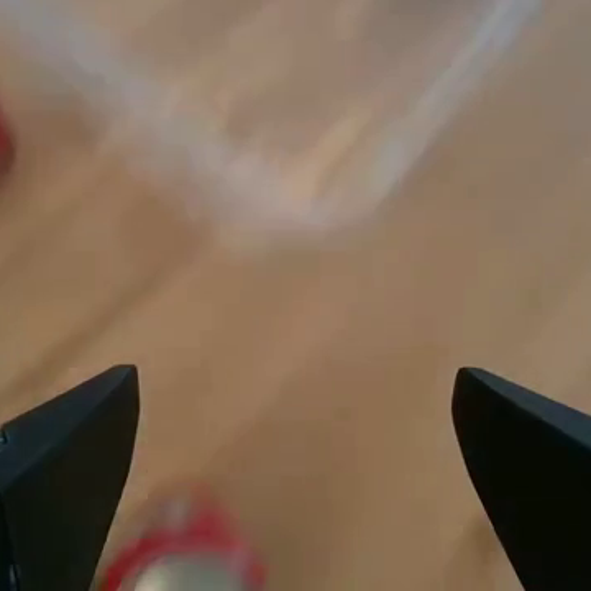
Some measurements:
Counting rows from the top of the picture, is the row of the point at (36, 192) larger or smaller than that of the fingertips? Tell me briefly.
The row number is smaller for the point at (36, 192).
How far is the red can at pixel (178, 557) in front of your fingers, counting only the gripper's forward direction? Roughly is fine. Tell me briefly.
0.14 m more.
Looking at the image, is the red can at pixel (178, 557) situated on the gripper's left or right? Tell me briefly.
Left, judging by the image.
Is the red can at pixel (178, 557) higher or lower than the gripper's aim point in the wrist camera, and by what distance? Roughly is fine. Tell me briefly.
Shift 0.18 m down to line up.
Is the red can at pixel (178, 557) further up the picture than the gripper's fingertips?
No.
